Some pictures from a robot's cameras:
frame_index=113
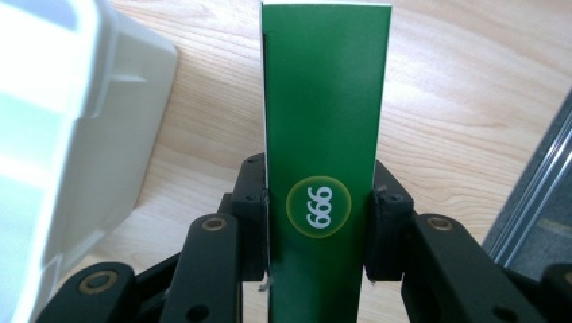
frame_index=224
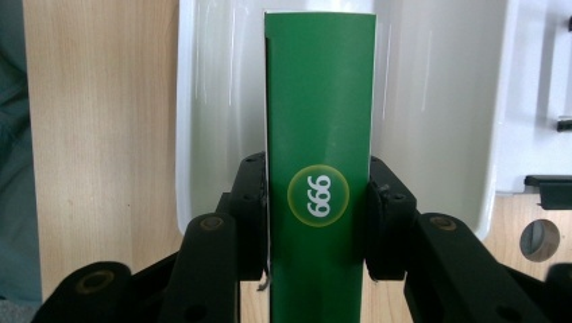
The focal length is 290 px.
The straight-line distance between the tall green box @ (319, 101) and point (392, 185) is 0.032 m.
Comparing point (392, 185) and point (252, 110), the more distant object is point (252, 110).
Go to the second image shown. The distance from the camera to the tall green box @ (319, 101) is 0.079 m.
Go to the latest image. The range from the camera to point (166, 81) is 0.262 m.
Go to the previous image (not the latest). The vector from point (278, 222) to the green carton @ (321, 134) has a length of 0.029 m.
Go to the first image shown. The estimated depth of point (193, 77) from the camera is 0.233 m.
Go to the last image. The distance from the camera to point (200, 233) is 0.068 m.
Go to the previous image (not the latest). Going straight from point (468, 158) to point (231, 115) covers 0.207 m.
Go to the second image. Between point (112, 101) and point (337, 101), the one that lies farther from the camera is point (112, 101).
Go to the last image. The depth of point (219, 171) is 0.273 m.
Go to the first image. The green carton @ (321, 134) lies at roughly 0.079 m from the camera.
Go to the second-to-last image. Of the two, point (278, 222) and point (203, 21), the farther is point (203, 21).
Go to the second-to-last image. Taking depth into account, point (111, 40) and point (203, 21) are 0.125 m apart.
